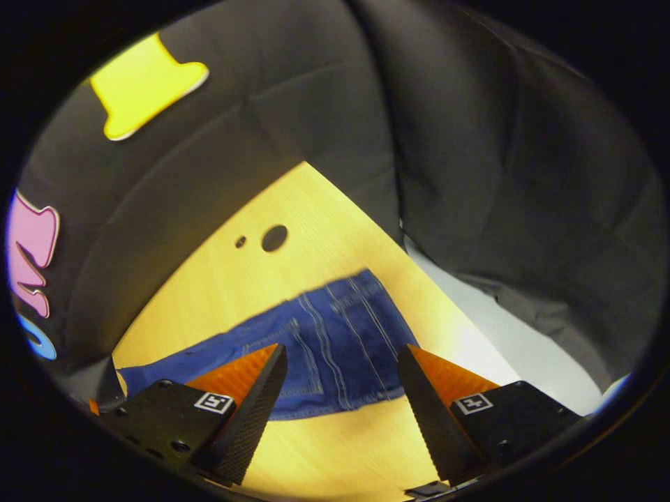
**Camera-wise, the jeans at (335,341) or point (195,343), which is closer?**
The jeans at (335,341).

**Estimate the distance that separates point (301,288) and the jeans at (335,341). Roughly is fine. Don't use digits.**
Ten centimetres.

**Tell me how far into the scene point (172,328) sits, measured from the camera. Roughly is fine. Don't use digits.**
Thirty-five centimetres.

